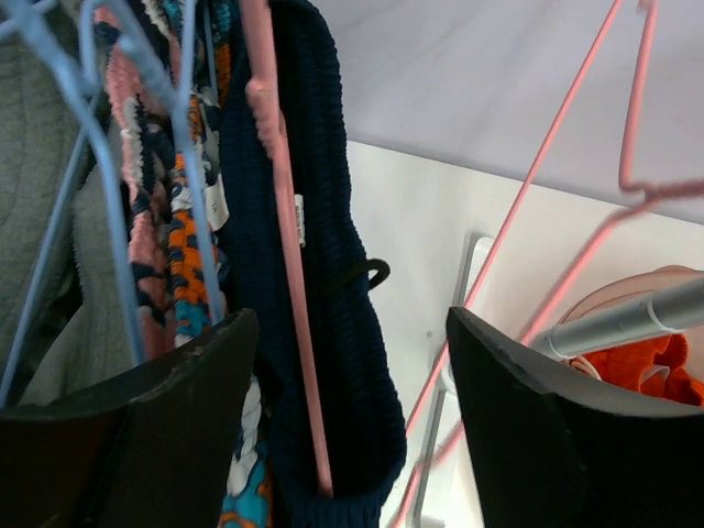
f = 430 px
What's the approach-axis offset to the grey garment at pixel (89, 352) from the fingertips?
3.3 cm.

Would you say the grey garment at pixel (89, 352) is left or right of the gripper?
Left.

